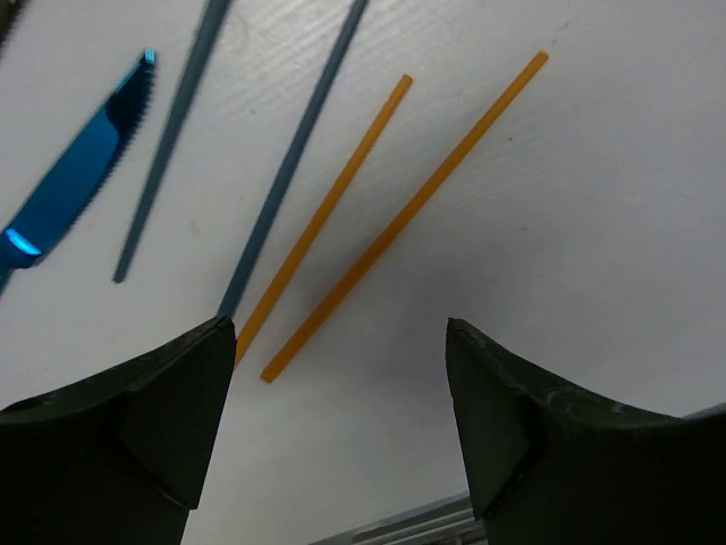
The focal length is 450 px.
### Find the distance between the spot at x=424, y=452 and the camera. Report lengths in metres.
0.245 metres

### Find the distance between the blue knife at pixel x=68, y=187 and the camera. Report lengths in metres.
0.192 metres

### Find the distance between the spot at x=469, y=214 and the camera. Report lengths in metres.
0.189 metres

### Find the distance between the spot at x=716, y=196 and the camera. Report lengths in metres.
0.181 metres

